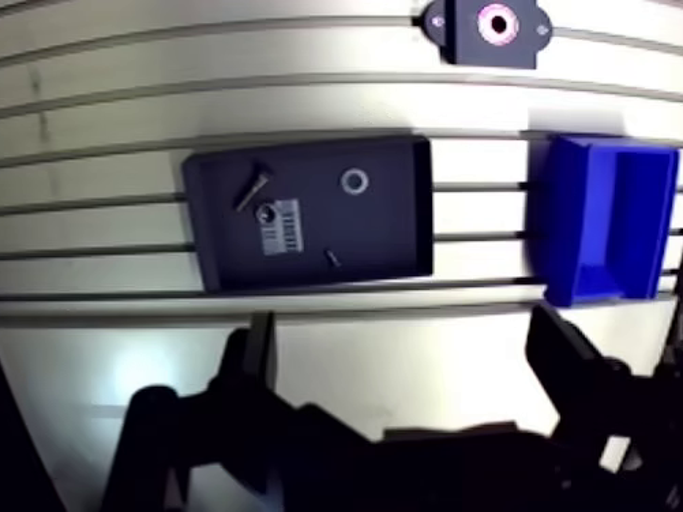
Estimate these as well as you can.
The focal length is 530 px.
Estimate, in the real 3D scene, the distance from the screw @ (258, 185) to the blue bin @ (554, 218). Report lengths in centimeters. 27.7
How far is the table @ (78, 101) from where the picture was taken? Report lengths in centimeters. 42.1
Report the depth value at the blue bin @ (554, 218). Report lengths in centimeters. 47.1
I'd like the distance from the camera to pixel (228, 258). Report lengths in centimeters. 47.8
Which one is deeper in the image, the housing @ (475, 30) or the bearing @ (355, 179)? bearing
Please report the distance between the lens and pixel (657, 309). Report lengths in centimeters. 52.8
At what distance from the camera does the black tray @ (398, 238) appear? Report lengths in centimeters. 48.2
